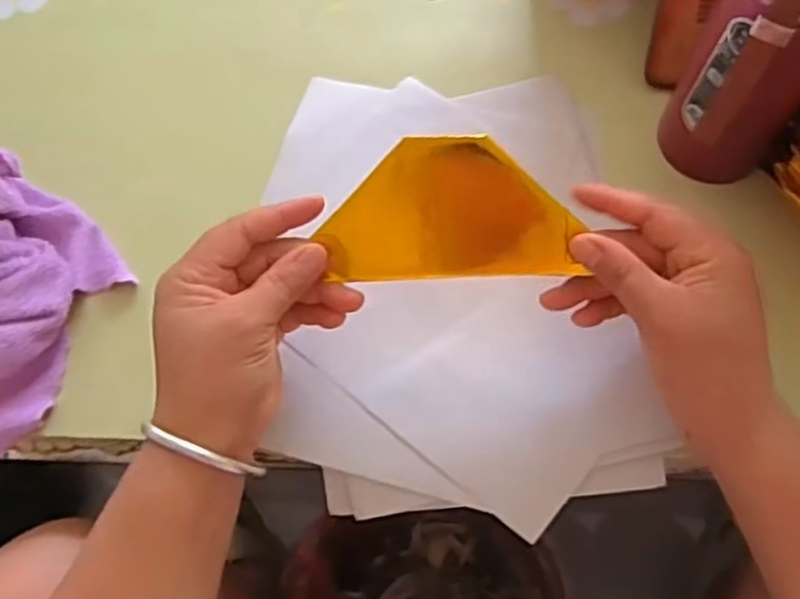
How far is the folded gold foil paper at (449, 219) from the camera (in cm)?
37.7
